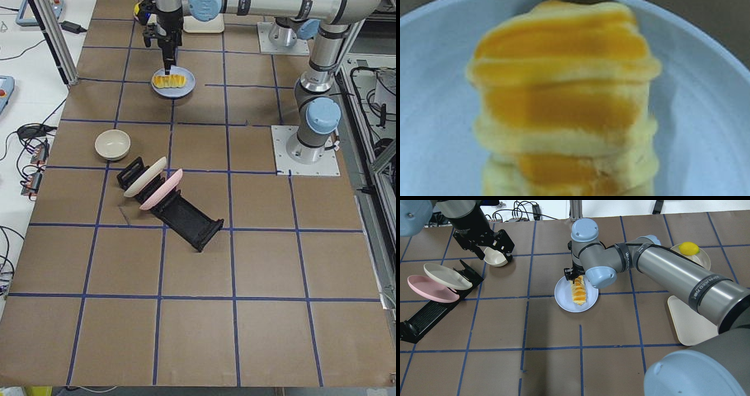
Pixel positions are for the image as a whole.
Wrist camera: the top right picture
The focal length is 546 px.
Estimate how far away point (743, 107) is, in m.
0.198
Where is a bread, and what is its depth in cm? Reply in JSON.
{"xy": [563, 109], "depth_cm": 17.4}
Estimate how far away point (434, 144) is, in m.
0.222
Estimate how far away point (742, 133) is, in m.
0.204
